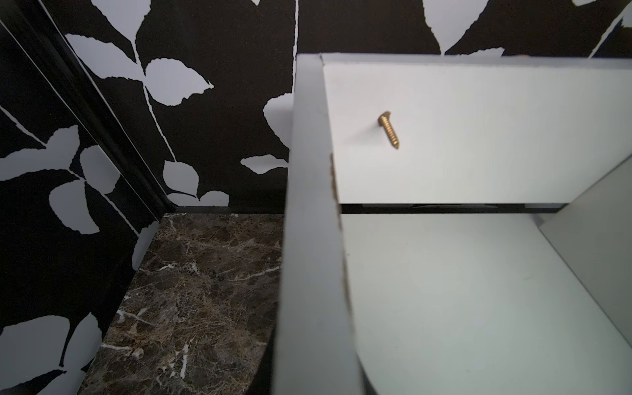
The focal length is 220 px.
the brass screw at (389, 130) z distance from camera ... 10 centimeters.
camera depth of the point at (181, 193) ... 49 centimeters.
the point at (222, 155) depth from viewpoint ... 42 centimeters.
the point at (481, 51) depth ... 30 centimeters.
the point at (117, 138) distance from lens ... 37 centimeters.
